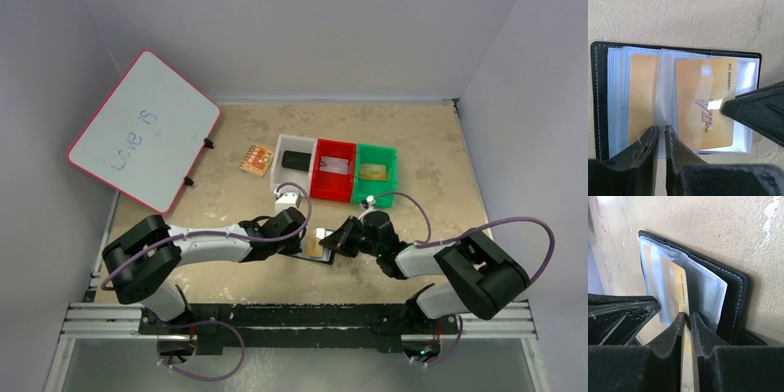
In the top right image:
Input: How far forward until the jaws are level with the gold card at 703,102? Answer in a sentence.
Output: Counting only the direction the gripper points, the gold card at 703,102 is ahead of the jaw tips by 2.3 centimeters.
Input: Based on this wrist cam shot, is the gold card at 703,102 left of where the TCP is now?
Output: no
